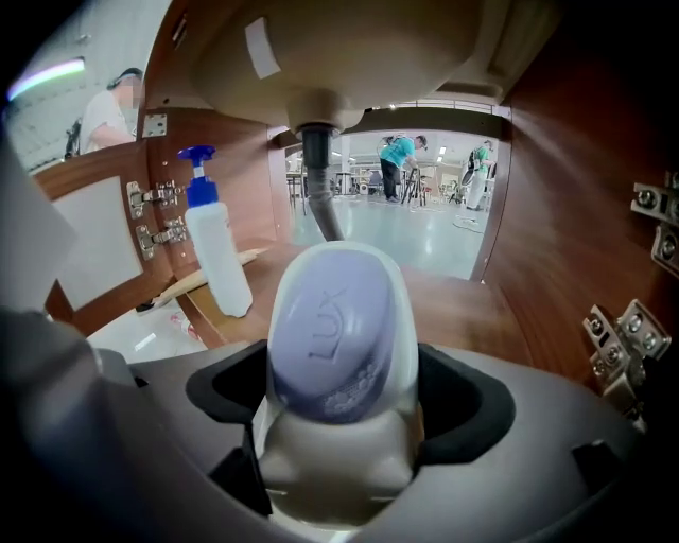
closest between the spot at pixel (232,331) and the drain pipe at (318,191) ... The spot at pixel (232,331)
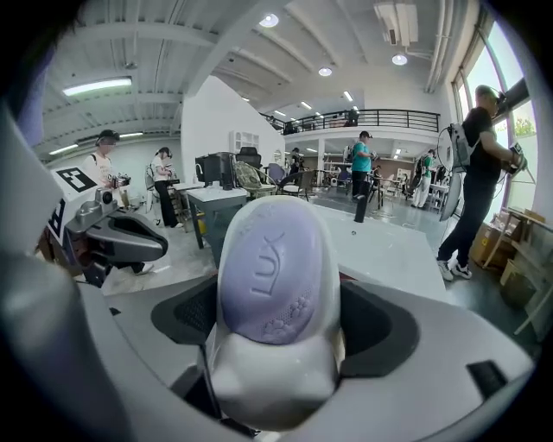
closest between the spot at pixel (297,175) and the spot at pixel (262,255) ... The spot at pixel (262,255)
